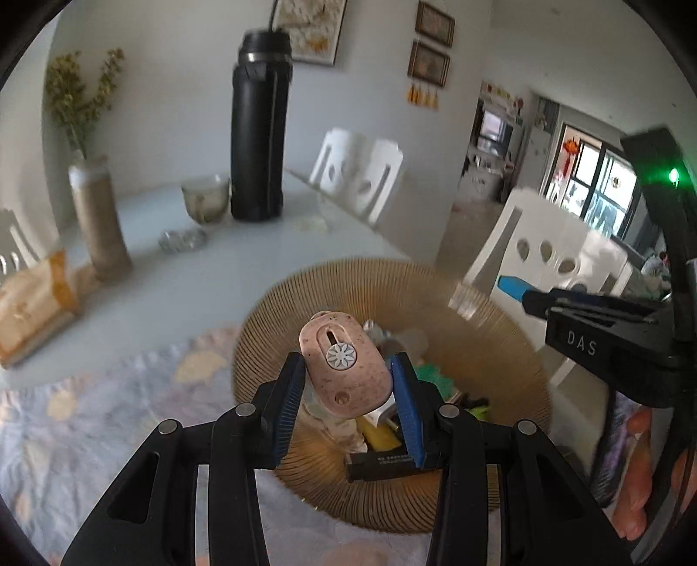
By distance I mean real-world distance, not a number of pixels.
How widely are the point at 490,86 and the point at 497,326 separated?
4.46m

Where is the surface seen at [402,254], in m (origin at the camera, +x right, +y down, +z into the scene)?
(0.104, -0.065, 0.478)

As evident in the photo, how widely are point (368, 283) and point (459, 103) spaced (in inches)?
56.20

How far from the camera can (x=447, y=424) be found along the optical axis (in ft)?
0.24

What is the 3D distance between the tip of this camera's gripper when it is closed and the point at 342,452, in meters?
0.11

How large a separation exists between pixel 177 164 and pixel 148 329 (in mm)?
698

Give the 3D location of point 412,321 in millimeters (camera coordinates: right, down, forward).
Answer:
(75, 34, 291)

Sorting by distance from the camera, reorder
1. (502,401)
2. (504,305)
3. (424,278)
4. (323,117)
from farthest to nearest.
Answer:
(323,117) > (504,305) > (424,278) > (502,401)

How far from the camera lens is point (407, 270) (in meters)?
0.30

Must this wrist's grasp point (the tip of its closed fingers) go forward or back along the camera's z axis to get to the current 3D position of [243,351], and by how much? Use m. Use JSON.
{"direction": "forward", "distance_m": 0.054}

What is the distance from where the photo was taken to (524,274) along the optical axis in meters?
0.55

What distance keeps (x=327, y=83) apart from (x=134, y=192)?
0.78 m

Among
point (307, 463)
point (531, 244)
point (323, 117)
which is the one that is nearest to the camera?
point (307, 463)

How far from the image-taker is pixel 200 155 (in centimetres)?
70.9

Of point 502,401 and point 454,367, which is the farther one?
point 454,367

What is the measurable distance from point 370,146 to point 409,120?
0.60 metres

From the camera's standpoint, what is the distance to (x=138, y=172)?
609 mm

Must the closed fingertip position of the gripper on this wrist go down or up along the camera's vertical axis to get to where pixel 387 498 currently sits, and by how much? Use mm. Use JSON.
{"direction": "down", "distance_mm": 107}

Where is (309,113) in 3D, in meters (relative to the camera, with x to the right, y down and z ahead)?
(-0.130, -0.653, 0.826)

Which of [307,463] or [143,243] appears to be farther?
[143,243]

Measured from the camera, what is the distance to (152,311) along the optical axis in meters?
0.28

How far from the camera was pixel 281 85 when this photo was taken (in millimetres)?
343

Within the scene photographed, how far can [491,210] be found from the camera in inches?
150.09

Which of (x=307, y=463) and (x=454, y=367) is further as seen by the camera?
(x=454, y=367)

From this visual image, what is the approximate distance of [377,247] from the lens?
1.601 feet

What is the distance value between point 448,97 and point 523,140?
432.0 centimetres

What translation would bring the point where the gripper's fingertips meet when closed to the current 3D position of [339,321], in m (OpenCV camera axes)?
(-0.003, -0.019, 0.004)
